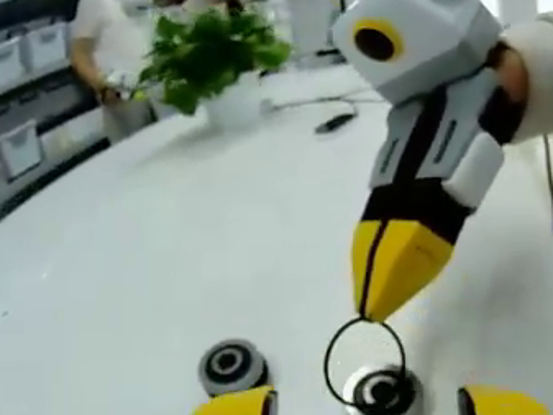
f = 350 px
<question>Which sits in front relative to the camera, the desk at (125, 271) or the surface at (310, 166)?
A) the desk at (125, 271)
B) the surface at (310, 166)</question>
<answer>A)</answer>
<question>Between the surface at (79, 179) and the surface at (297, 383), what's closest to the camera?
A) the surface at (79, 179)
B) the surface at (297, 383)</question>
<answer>B)</answer>
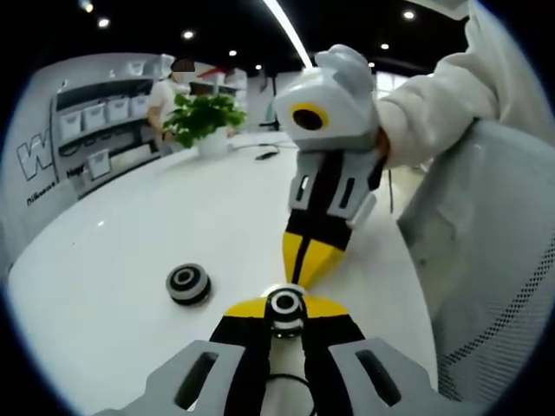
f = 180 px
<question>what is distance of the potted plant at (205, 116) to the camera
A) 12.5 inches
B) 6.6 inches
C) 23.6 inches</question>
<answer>C)</answer>
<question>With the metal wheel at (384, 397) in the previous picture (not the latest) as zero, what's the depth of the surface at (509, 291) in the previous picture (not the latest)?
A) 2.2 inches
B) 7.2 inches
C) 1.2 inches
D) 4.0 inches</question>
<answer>A)</answer>
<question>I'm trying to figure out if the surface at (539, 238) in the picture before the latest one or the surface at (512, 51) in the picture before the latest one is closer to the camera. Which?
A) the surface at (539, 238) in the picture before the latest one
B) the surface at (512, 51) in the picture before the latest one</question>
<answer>B)</answer>
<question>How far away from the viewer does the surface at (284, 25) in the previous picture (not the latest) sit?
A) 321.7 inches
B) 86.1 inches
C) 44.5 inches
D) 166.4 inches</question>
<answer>D)</answer>
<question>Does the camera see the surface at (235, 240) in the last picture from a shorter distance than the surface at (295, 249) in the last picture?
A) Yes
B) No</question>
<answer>B)</answer>
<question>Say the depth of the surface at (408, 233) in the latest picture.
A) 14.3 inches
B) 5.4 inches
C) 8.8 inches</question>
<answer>C)</answer>
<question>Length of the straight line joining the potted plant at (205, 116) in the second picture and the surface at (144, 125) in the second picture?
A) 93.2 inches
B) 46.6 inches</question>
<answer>A)</answer>
